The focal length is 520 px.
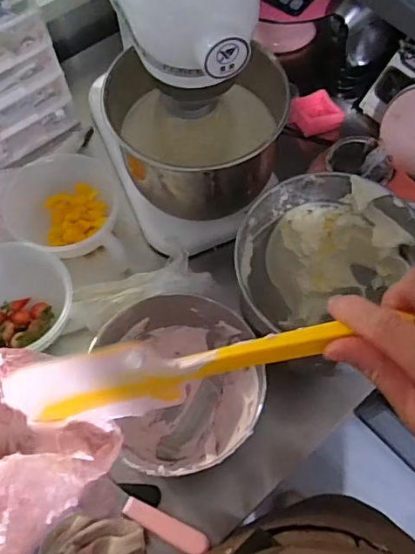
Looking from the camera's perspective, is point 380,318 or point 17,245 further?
point 17,245

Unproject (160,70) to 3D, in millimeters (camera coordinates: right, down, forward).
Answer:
(-49, -219, 537)

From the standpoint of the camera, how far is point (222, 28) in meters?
0.478

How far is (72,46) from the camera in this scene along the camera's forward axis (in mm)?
918

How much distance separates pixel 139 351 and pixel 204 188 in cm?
42.5

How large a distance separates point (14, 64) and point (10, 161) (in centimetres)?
17.8

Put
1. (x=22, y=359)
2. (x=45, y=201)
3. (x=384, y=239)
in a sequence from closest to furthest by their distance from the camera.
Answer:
(x=22, y=359)
(x=384, y=239)
(x=45, y=201)

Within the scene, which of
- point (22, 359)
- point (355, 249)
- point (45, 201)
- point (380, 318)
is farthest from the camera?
point (45, 201)

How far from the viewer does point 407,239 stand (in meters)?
0.601

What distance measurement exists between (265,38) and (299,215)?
1.583ft

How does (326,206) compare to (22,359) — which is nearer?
(22,359)

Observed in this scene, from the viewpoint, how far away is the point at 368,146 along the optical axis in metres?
0.766

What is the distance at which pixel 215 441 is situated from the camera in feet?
2.192

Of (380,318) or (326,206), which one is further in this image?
(326,206)

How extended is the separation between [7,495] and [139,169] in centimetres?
45.4

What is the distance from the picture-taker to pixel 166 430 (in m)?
0.689

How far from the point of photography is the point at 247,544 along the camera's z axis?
1.672ft

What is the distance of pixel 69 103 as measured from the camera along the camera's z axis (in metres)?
0.864

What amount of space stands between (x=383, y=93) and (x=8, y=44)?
58.6 centimetres

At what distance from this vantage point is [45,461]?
32.8 cm

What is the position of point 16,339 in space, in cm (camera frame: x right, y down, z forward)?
(-24.8, 8.0, 69.8)

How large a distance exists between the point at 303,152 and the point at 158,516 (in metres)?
0.613

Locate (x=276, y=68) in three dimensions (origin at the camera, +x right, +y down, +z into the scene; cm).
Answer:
(8.8, -26.3, 63.3)
